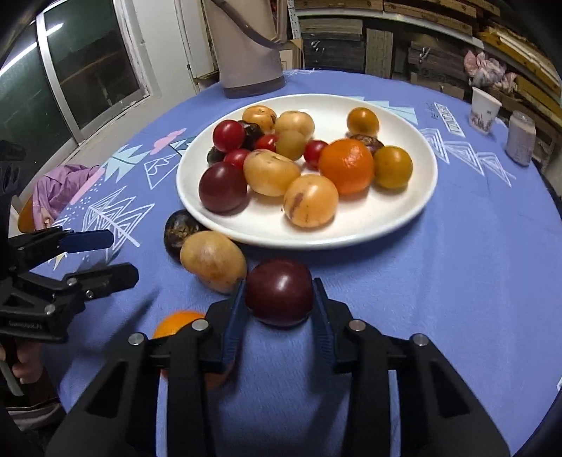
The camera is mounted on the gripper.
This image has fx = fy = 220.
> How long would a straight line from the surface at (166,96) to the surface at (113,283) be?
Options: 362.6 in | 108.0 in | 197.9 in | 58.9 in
58.9 in
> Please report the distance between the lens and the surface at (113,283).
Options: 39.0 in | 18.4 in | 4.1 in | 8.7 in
4.1 in
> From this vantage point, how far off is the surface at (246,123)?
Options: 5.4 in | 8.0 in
8.0 in
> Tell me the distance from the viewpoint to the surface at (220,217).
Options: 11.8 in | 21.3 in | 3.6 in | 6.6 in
6.6 in
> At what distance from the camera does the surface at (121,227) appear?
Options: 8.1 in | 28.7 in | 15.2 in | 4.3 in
8.1 in
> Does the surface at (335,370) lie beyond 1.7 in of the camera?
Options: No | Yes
Yes
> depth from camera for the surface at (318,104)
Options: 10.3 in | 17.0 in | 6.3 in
10.3 in
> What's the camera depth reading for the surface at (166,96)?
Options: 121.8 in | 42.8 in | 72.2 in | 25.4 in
42.8 in
